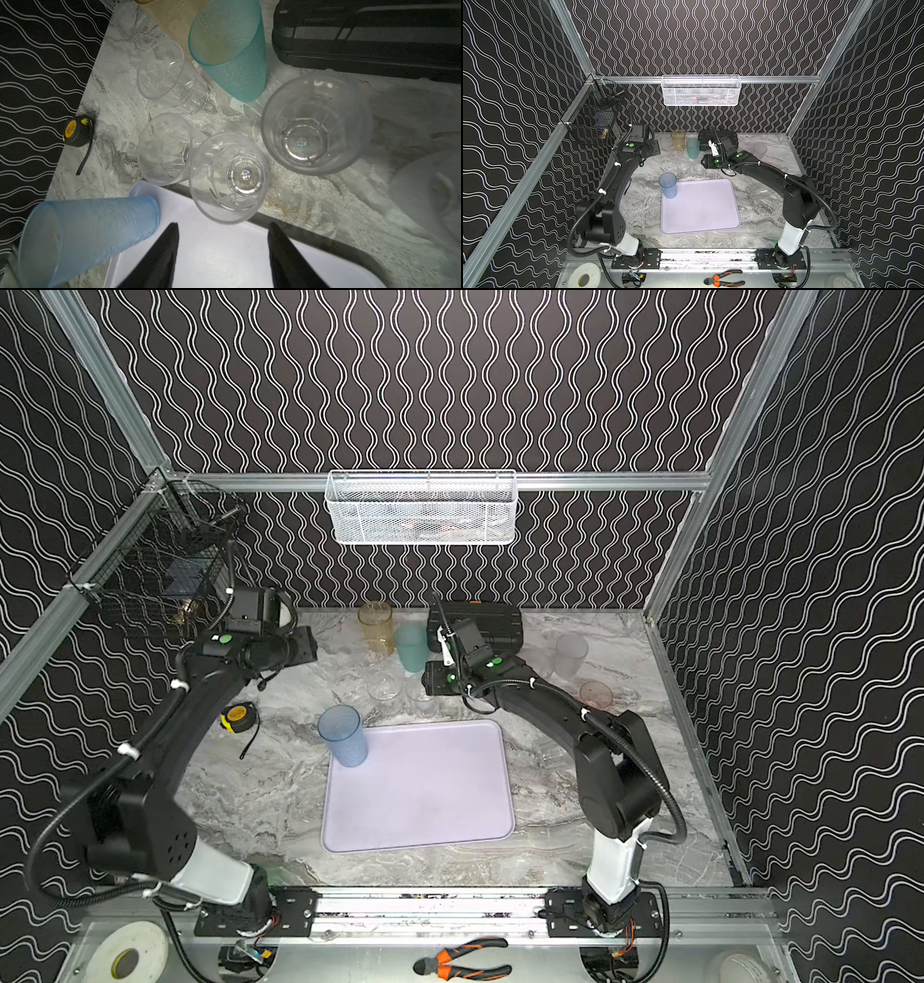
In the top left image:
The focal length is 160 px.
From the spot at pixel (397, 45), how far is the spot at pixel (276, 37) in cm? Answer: ~11.8 centimetres
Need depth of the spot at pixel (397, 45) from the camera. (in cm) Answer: ~15.4 centimetres
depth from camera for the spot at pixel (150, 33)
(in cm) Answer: ~38.3 centimetres
